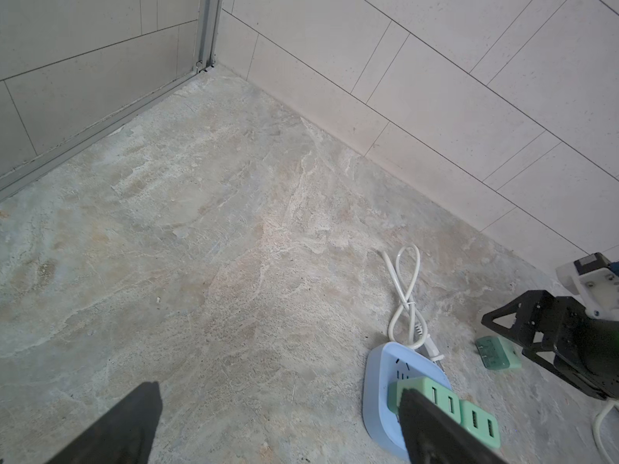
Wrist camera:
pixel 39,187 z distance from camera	9 in.
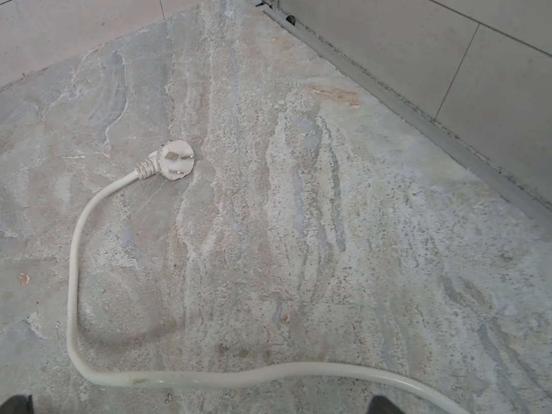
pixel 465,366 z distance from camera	8 in.
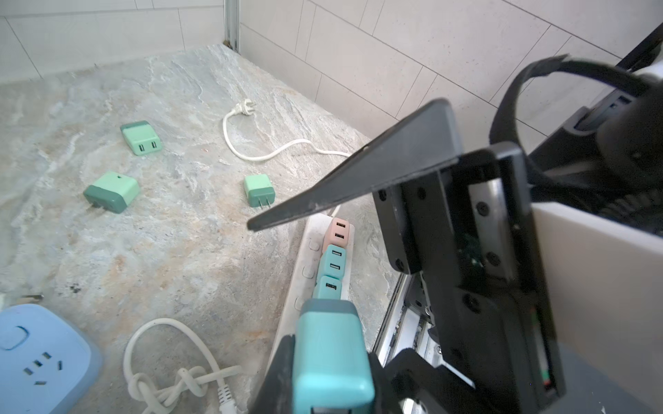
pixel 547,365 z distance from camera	4 in.
